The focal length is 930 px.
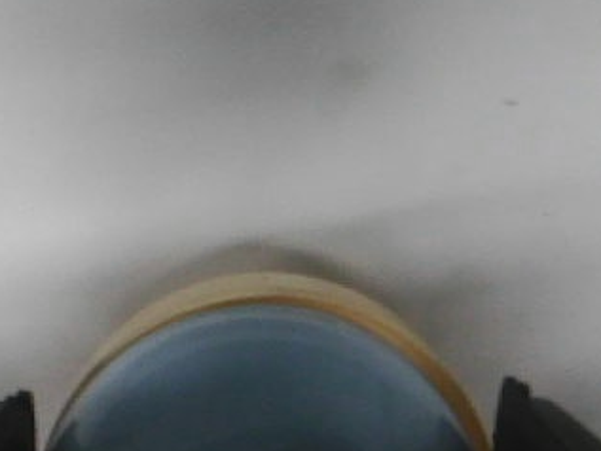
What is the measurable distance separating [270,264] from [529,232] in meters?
0.047

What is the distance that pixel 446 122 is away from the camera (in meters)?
0.164

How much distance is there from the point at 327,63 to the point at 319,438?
0.256 feet

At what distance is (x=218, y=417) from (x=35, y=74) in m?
0.079

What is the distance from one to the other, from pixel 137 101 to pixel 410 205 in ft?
0.167

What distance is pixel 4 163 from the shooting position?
0.156 meters

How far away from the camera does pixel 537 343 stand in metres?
0.170

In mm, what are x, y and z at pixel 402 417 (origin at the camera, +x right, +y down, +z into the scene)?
(12, 22, 107)

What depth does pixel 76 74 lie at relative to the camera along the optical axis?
156mm

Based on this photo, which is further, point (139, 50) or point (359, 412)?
point (139, 50)

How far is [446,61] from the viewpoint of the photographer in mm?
163

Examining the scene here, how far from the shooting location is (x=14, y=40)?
155mm

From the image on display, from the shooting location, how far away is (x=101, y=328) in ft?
0.526

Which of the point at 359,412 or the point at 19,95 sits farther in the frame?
the point at 19,95

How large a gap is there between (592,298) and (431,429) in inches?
2.82

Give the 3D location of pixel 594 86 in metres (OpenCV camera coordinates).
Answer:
(0.051, -0.024, 0.166)

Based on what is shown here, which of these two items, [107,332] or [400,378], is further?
[107,332]

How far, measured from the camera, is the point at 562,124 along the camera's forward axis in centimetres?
16.6

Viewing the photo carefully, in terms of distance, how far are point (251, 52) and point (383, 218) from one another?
3.7 centimetres

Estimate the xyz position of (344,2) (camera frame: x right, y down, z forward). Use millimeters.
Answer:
(7, -38, 160)

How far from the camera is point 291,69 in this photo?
16.0 centimetres
